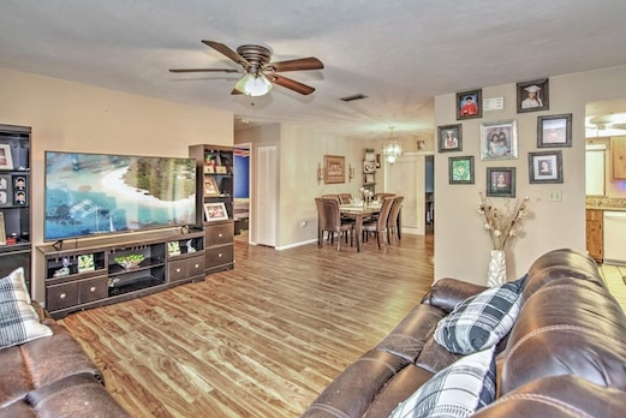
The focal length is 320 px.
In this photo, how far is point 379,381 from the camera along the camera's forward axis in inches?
55.8

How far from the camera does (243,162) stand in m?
8.50

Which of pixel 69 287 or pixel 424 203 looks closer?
pixel 69 287

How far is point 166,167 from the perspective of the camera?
13.6 ft

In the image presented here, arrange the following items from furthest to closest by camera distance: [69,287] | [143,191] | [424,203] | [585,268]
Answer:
1. [424,203]
2. [143,191]
3. [69,287]
4. [585,268]

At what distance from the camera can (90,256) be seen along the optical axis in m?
3.56

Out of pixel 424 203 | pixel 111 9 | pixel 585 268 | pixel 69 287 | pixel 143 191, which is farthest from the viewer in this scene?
pixel 424 203

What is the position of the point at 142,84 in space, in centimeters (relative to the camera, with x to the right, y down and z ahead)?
(-187, -138, 359)

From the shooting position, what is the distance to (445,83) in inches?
136

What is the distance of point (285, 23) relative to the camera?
216 centimetres

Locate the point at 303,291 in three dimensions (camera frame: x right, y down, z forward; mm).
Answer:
(-107, 986, 3958)

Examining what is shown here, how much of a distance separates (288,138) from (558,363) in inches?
237

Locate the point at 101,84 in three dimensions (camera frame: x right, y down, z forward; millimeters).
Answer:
(-2332, -1382, 3617)

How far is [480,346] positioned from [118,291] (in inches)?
146

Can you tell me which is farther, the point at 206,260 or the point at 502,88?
the point at 206,260

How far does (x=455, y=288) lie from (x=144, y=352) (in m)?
2.36

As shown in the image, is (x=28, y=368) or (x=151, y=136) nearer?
(x=28, y=368)

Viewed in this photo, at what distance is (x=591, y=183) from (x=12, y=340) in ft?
22.7

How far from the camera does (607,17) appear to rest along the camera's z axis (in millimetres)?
2016

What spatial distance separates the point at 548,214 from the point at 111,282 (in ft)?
15.8

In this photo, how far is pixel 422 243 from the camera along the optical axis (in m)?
6.74

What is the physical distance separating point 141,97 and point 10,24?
6.07 feet

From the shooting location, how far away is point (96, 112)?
12.3 feet
